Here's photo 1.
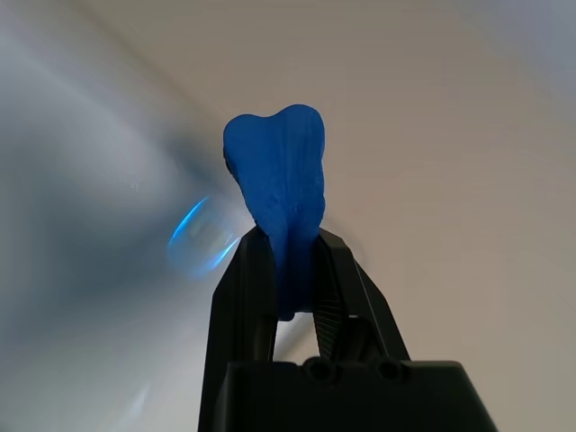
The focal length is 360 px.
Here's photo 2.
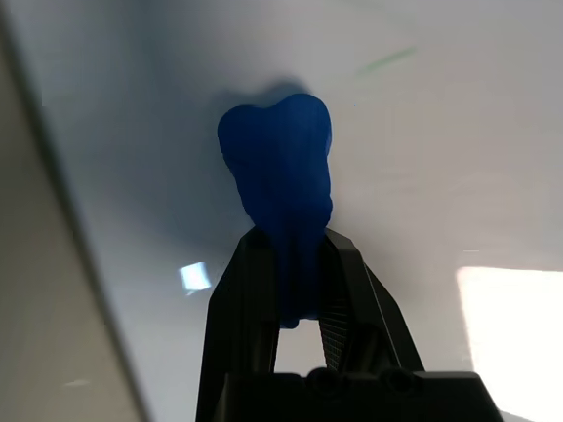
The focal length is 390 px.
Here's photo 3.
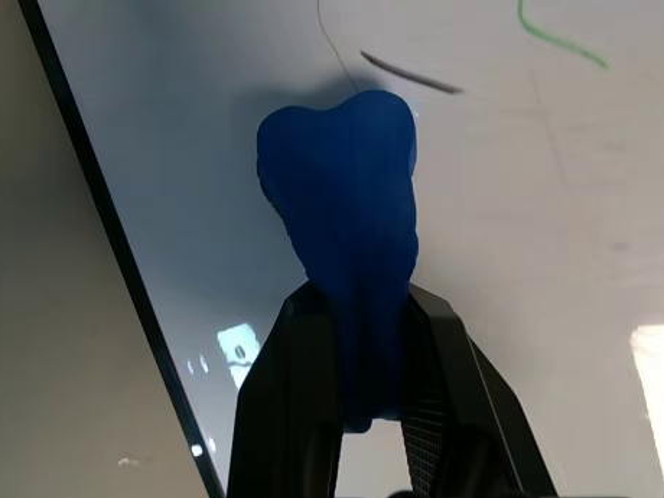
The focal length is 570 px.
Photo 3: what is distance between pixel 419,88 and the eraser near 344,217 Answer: 42 millimetres
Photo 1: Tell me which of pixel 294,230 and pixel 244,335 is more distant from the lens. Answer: pixel 294,230
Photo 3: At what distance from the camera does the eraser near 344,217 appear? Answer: 122 millimetres
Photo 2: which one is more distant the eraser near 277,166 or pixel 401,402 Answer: the eraser near 277,166
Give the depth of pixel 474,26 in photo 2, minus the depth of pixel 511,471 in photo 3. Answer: 52 millimetres
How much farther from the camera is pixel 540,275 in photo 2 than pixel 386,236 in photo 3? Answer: 43 millimetres
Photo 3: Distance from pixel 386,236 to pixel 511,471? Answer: 56 millimetres
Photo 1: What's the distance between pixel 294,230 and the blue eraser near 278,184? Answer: 17 millimetres
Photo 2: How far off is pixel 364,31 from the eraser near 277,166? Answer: 58 millimetres
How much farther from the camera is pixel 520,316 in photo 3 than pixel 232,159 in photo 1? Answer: 33 millimetres
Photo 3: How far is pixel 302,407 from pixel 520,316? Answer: 92 millimetres
